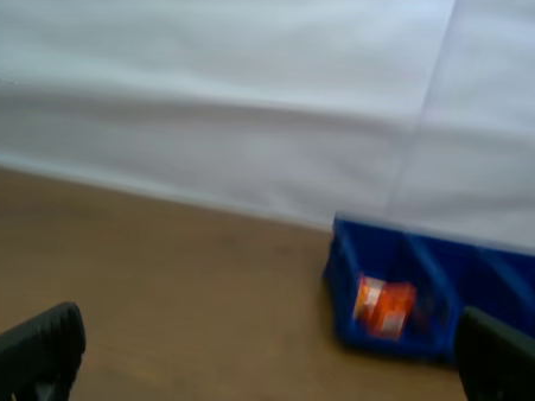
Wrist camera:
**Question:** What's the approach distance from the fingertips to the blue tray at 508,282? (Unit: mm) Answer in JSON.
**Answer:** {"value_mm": 282}

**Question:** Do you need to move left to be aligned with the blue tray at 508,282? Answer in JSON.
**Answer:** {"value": false}

